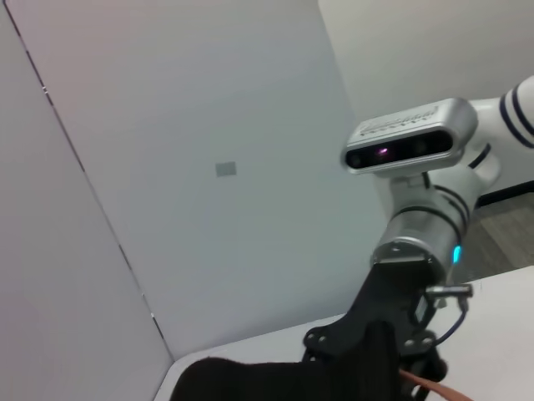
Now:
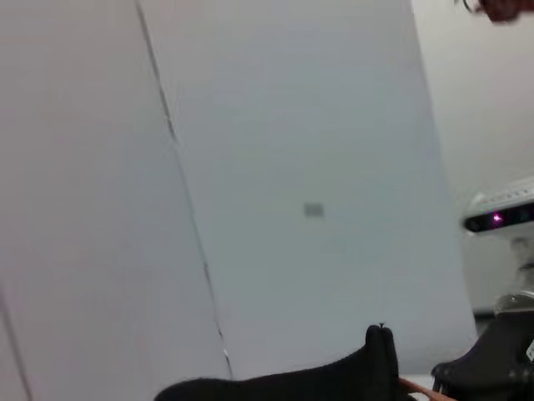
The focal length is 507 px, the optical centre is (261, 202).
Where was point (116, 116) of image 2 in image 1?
out of view
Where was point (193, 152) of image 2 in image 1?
[87, 130]
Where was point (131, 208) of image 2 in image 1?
[23, 208]
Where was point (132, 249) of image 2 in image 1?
[33, 253]
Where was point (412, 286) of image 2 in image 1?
[340, 234]
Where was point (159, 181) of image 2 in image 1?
[53, 170]
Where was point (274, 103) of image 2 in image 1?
[166, 64]
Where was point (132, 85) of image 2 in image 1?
out of view
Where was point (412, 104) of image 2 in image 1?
[313, 46]
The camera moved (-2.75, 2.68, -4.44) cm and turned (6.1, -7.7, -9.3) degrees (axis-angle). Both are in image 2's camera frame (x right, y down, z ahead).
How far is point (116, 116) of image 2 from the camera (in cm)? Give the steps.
Same point in image 1: out of view, so can't triangulate
Depth ≈ 68.3 cm
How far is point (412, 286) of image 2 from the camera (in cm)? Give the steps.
Same point in image 1: (340, 234)
Lens distortion: small
Corrected for the turn = (340, 234) rotated by (-6.1, 7.7, 9.3) degrees = (402, 309)
Parallax in y = 309 - 286 = 23 px
Pixels from centre = 309 - 202 = 107 px
Depth = (focal length * move down - pixels from centre * move ahead) / parallax = (507 * 2.68 - 107 * (-4.44)) / 23 = (1358.76 - (-475.08)) / 23 = 1833.84 / 23 = 79.7 cm
